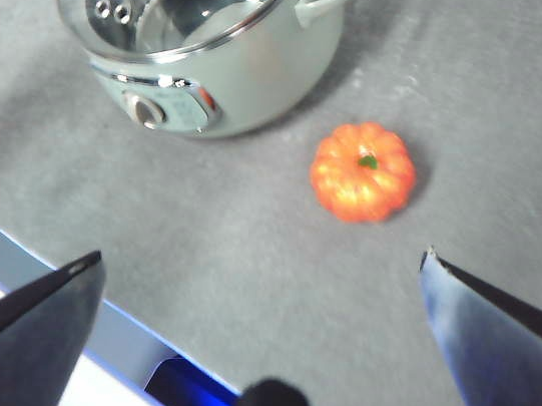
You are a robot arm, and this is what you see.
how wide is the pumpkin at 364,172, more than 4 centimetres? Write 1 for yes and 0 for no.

1

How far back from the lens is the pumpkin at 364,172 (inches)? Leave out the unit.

13.8

